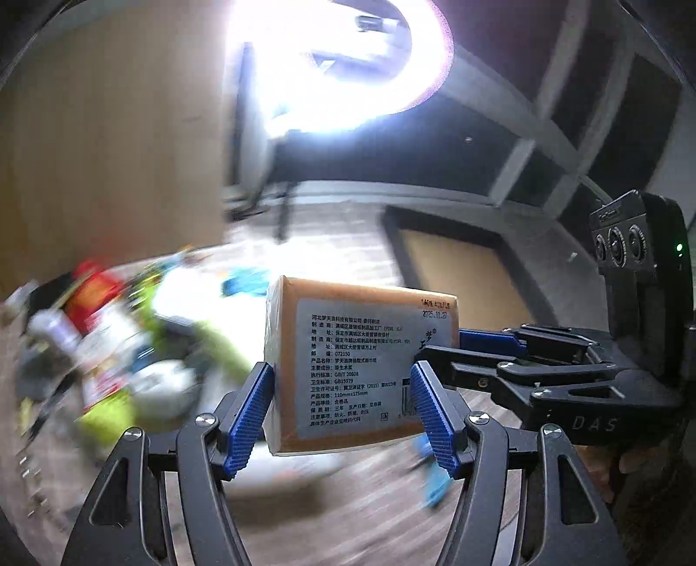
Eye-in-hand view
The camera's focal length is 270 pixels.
Estimate the distance from the camera to pixel (349, 192). Use inches. A rough figure will do. Digits only. -> 23
Compare pixel (332, 321) with pixel (423, 116): which one is closer to the camera? -> pixel (332, 321)
If I'm looking through this camera, how far away is pixel (472, 176) (inches)? A rough figure will do. Digits only. -> 30
How far from the camera would you say pixel (321, 85) is (inches)? A rough figure will do. Digits only. -> 12
